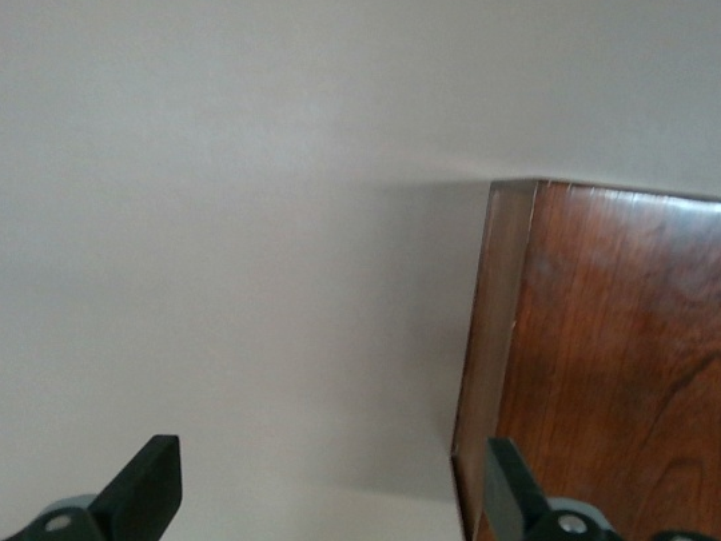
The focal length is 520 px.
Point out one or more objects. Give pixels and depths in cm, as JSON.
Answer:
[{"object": "box", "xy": [642, 370], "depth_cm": 39.8}]

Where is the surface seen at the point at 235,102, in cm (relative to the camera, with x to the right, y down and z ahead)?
(-14.5, -19.6, 60.2)

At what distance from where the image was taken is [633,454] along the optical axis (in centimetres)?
40.9

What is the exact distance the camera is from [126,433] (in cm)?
68.1

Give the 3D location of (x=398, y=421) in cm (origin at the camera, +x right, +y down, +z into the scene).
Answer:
(4.8, 18.8, 64.5)

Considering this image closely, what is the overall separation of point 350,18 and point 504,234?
30.2 centimetres

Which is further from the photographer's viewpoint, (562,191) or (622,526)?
(622,526)

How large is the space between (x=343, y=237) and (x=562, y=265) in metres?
0.286

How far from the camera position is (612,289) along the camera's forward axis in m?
0.391

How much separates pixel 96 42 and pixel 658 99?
0.645 metres

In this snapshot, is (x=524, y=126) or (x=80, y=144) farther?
(x=80, y=144)

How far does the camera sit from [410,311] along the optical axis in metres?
0.622

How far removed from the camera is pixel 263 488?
2.217 ft

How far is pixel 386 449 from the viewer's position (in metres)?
0.652

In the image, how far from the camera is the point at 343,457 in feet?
2.162

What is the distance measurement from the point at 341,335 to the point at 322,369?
0.162 feet

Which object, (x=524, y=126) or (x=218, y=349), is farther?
(x=218, y=349)

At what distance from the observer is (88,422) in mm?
683
